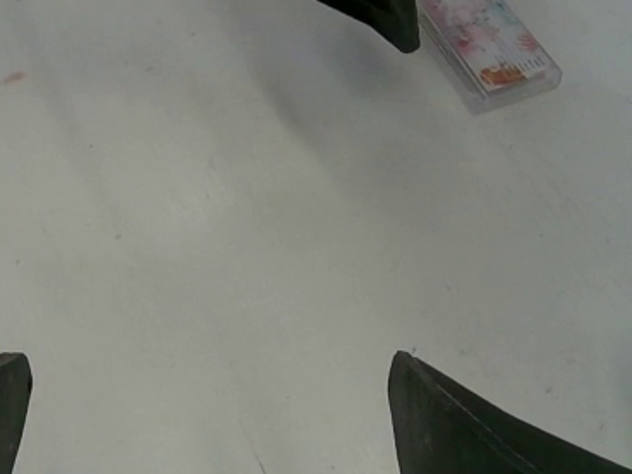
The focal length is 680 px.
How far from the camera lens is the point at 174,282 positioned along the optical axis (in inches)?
15.80

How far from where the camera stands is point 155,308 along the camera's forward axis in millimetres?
392

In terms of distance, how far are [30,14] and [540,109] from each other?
389 millimetres

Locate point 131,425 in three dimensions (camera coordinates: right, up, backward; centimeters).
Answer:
(-10.1, -10.3, -35.4)

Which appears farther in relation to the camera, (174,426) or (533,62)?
(533,62)

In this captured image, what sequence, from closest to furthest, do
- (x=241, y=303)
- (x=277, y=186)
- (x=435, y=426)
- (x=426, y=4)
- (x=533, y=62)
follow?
(x=435, y=426) → (x=241, y=303) → (x=277, y=186) → (x=533, y=62) → (x=426, y=4)

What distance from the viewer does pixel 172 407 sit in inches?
14.16

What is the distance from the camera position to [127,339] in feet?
1.249

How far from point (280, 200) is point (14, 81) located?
228 mm

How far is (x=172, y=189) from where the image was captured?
43.7 centimetres

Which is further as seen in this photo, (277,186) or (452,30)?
(452,30)

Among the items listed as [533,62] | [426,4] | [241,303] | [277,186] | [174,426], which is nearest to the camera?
[174,426]

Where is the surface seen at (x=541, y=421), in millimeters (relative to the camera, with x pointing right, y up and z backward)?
(118, -98, -361)

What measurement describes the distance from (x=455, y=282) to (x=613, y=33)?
0.775 ft

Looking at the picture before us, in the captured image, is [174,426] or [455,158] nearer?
[174,426]

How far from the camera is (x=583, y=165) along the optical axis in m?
0.451

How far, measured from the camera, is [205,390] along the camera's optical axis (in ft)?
1.198

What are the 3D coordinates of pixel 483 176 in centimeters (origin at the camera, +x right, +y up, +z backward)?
(10.4, 3.8, -44.5)

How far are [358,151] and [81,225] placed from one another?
0.612 feet

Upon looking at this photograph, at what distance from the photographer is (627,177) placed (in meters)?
0.446

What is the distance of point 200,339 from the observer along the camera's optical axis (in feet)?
1.252

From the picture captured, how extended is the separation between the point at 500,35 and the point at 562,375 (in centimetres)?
24.2

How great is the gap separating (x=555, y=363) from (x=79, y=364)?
0.266 meters
